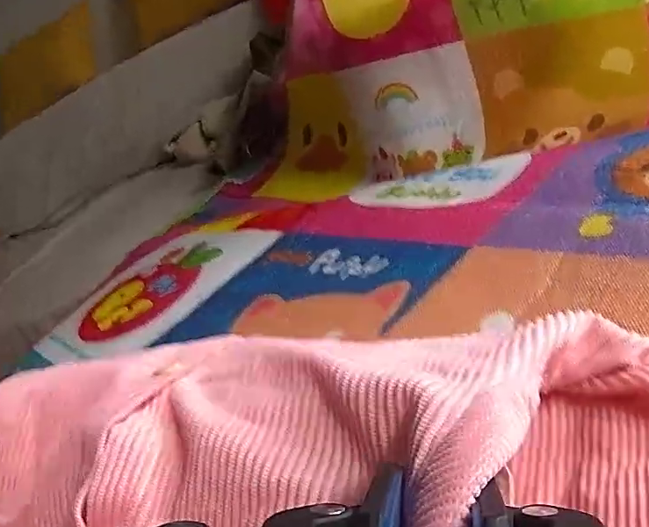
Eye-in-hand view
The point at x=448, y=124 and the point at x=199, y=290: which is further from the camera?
point at x=448, y=124
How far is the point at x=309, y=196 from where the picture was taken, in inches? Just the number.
33.2
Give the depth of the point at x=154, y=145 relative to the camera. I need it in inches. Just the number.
59.9
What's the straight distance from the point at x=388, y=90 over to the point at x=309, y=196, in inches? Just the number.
7.4
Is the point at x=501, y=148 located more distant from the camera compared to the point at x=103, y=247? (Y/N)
N.
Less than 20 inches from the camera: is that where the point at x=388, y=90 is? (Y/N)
N.
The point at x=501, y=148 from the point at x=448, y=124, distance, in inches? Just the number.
2.7
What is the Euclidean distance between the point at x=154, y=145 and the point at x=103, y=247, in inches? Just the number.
19.4
